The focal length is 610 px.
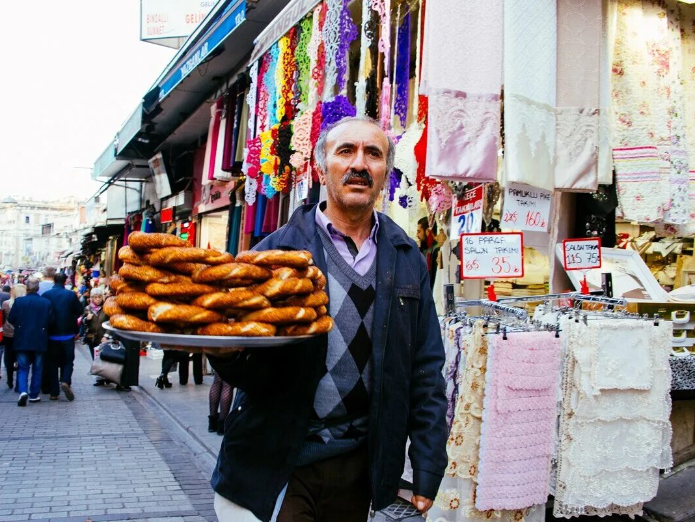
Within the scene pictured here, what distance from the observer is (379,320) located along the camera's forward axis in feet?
6.87

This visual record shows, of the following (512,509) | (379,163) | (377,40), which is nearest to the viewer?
(379,163)

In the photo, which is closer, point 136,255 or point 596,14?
point 136,255

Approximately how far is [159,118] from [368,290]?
458 inches

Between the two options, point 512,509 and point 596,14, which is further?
point 596,14

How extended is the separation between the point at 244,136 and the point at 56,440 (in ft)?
14.3

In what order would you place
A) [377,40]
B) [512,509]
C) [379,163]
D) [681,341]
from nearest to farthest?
[379,163], [512,509], [681,341], [377,40]

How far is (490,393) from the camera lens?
3.52 metres

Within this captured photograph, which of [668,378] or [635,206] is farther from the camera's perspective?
[635,206]

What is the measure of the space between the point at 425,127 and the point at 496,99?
68 centimetres

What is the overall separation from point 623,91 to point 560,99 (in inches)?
23.7

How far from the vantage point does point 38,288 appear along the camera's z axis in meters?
10.2

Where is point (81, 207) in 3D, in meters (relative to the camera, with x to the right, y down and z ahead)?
(-18.28, -3.67, 41.90)

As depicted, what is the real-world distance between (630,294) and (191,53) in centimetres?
645

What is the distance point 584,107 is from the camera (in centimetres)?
451

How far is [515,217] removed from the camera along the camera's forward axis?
448cm

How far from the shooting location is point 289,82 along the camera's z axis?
6492 mm

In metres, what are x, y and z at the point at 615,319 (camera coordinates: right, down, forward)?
(1.63, 0.35, 3.77)

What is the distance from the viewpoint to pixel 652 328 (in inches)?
148

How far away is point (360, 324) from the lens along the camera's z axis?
2.12 m

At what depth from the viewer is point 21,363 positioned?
9441 millimetres

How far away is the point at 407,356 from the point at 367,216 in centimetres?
54

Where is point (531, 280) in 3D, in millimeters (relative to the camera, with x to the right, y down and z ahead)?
(1695, 180, 5713)
